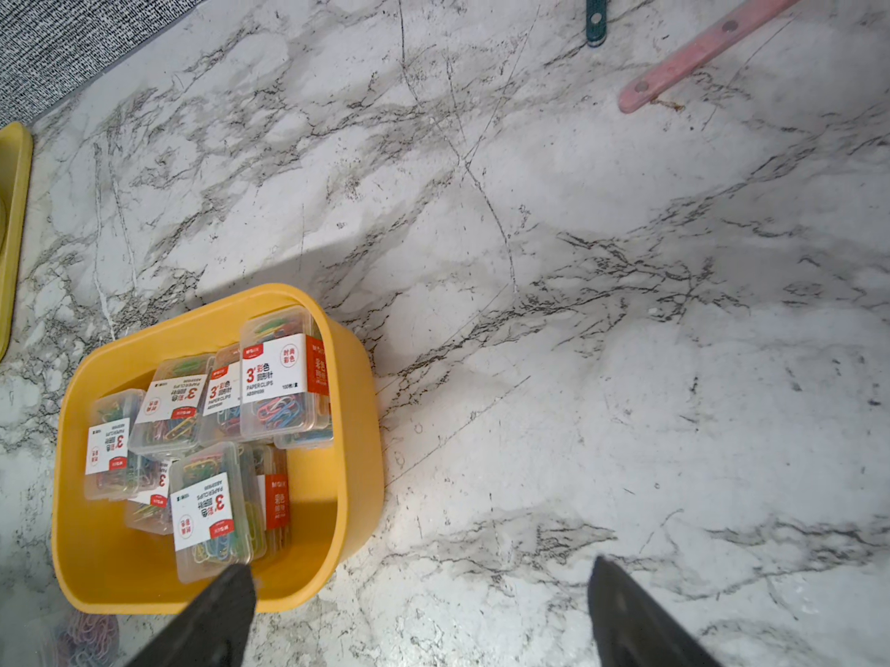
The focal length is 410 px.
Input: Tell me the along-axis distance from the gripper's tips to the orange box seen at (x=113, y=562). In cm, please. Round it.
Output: 14 centimetres
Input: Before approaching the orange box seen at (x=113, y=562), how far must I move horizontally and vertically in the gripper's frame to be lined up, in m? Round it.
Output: left 0.23 metres; down 0.17 metres
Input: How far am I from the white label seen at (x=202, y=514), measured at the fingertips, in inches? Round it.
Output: 8 inches
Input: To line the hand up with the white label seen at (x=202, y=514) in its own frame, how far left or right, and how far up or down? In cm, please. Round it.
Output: left 14 centimetres; down 10 centimetres
